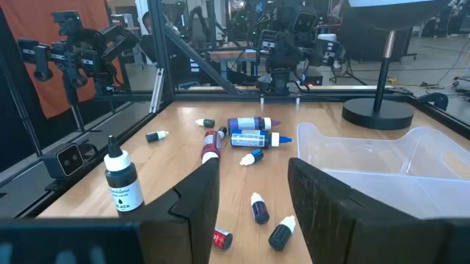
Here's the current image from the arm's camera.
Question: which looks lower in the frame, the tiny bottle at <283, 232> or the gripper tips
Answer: the tiny bottle at <283, 232>

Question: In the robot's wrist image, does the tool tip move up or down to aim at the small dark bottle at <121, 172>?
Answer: down

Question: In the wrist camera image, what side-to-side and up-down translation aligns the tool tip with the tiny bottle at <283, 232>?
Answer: right 4.4 centimeters and down 14.4 centimeters

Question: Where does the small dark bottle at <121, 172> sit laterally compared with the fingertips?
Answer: left 14.4 centimeters

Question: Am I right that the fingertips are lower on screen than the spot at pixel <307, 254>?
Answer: no

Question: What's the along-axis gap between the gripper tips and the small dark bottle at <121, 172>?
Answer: 14.9 centimeters

